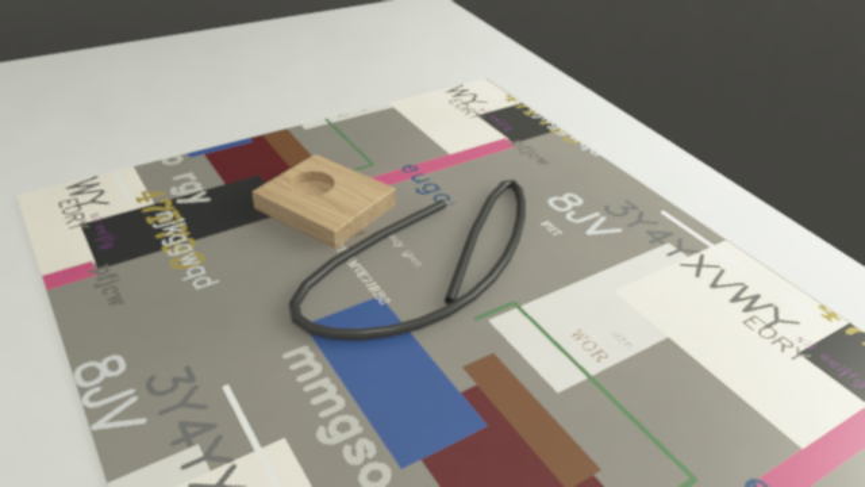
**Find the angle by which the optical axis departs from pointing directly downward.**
Around 52 deg.

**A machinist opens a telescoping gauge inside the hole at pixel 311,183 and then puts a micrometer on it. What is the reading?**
Around 0.031 m.

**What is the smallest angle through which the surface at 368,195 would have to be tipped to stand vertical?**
Around 89 deg.

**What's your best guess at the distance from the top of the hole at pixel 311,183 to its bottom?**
Around 0.008 m.

